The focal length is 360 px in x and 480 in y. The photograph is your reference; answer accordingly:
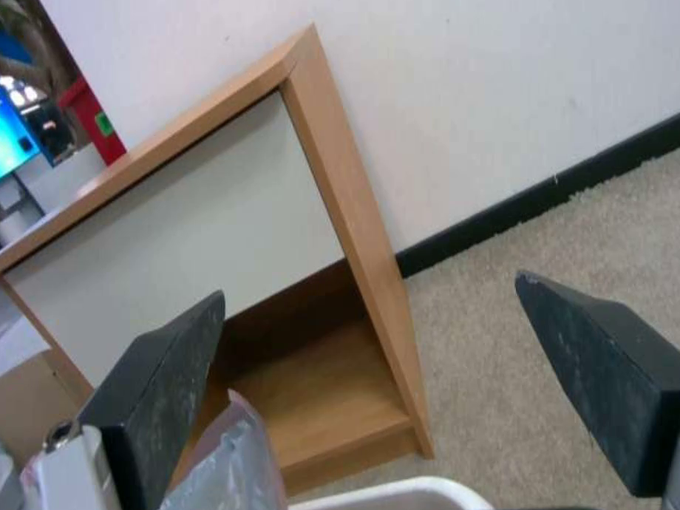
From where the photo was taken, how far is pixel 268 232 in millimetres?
389

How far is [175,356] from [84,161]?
1.038 meters

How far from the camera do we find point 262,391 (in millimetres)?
671

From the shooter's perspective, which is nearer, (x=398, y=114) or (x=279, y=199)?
(x=279, y=199)

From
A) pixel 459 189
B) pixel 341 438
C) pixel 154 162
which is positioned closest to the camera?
pixel 154 162

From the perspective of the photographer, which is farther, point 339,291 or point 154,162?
point 339,291

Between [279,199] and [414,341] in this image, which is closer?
[279,199]

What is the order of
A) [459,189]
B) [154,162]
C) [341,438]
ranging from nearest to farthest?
[154,162] < [341,438] < [459,189]

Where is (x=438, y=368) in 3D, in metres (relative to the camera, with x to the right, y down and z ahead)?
(0.169, 0.146, 0.613)

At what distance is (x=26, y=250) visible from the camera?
38.2cm

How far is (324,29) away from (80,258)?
0.443m

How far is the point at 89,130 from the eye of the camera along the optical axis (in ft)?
2.647

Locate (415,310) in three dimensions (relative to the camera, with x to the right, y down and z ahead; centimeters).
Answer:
(15.1, 8.4, 72.6)

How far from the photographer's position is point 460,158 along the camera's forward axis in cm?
69.1

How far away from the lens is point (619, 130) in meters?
0.663

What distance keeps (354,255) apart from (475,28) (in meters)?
0.417

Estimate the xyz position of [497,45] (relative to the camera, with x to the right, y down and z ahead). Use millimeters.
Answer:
(271, -272, 612)

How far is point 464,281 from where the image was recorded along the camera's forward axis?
2.342 ft

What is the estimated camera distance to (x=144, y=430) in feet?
0.252

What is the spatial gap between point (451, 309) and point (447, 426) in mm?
193

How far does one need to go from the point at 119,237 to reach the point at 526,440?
0.538 meters

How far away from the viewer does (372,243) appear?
51.7 cm

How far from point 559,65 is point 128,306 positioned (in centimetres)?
73.2
